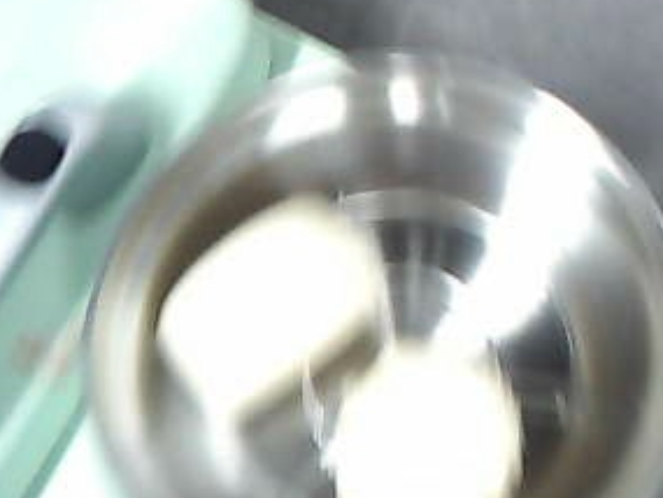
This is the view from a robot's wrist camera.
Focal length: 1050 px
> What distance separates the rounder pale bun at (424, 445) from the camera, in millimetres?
Maybe 286mm.
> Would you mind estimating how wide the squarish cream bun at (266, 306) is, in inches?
It measures about 1.7in.
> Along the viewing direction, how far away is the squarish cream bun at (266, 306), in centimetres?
Estimated at 28.0cm.
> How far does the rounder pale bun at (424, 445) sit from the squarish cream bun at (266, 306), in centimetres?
Just about 5.7cm.
